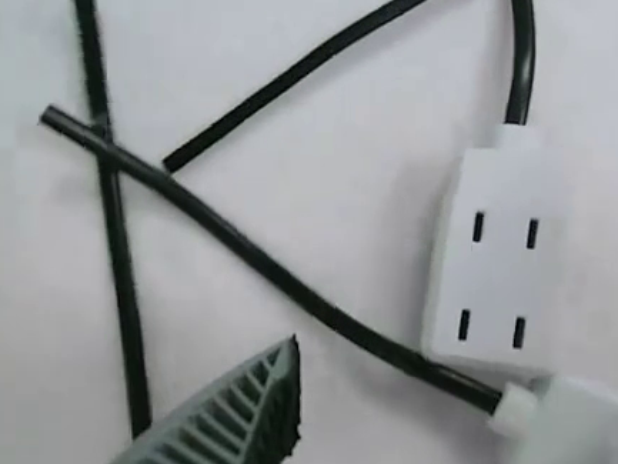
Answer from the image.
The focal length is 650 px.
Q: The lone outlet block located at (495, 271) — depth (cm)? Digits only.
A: 13.7
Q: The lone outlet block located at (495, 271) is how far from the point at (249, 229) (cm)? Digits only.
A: 5.6
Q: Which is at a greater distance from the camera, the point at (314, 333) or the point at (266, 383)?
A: point at (314, 333)
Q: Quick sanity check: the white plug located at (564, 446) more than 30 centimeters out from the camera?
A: No.
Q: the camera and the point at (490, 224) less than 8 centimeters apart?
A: No.
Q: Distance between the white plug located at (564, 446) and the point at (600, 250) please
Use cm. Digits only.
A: 4.4
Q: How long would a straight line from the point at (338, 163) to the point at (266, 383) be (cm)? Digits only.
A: 5.6
